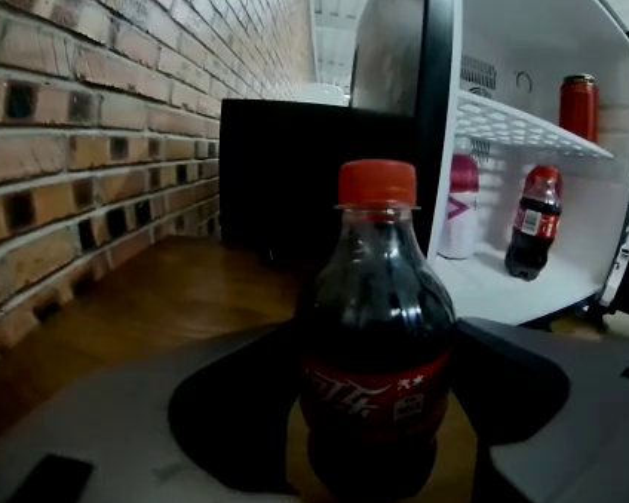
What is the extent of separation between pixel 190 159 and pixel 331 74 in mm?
3685

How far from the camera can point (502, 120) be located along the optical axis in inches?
6.10

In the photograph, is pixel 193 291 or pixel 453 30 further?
pixel 193 291

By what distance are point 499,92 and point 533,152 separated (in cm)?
12.9

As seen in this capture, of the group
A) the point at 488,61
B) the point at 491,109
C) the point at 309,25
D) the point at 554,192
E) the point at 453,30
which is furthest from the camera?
the point at 309,25

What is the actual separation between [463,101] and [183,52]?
0.58 meters

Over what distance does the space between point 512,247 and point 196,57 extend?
0.77m

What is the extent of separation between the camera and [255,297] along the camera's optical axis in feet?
1.06

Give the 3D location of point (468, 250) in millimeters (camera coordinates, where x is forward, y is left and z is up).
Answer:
(286, -227, -5)

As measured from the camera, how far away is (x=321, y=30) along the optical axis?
2.06m

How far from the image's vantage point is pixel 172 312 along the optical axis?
27.9 cm

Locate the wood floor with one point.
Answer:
(138, 293)

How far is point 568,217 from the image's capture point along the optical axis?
0.758 ft

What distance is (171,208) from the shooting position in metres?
0.50

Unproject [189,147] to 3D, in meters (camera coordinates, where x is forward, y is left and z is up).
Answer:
(0.517, 0.331, 0.249)

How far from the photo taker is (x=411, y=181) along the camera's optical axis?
0.09 metres

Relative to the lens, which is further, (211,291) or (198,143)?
(198,143)

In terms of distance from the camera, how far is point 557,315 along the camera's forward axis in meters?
0.18
